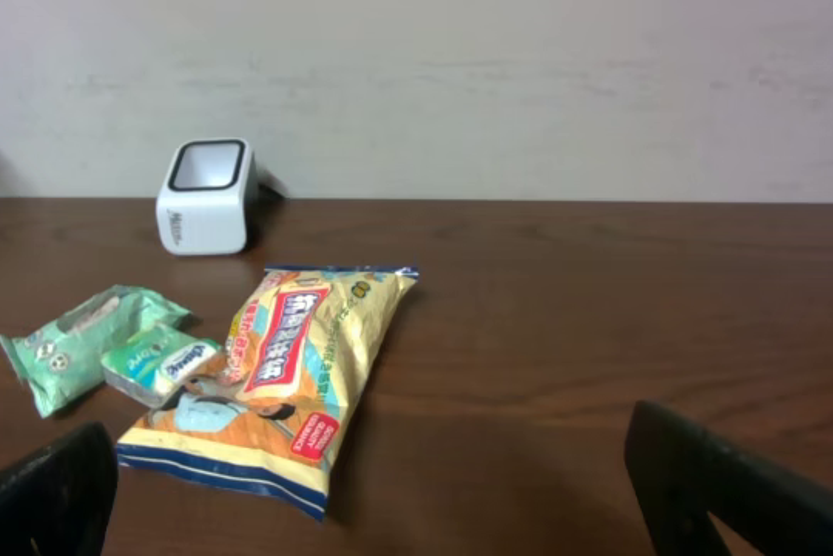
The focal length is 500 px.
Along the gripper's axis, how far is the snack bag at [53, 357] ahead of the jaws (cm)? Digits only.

20.2

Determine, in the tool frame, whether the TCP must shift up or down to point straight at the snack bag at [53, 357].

down

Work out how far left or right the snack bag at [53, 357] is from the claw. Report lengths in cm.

left: 20.3

